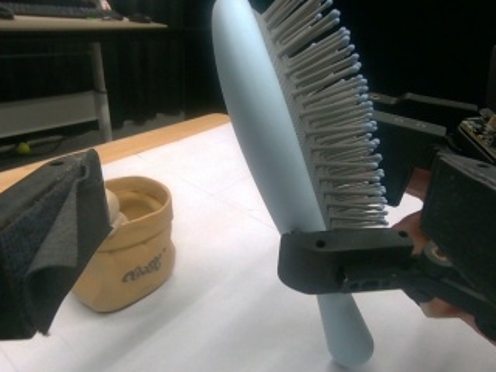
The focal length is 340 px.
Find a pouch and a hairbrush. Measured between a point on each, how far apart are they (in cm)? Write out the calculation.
Pouch: pixel (129, 239), depth ≈ 23.3 cm
Hairbrush: pixel (268, 132), depth ≈ 10.5 cm
Offset in the image plane ≈ 10.4 cm
Depth offset = 23.3 - 10.5 = 12.8 cm
Total distance = √(offset in the image plane² + depth offset²) = √(10.4² + 12.8²) = 16.5 cm
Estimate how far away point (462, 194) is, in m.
0.083
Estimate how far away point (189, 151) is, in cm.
51.5
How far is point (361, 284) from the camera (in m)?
0.111
